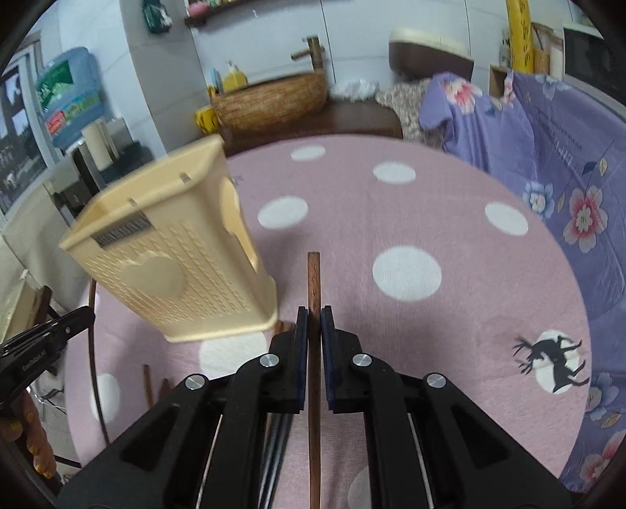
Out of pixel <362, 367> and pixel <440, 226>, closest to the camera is pixel <362, 367>.
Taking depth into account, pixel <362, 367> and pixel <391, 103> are 851 mm apart.
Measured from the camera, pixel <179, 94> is 707 mm away.
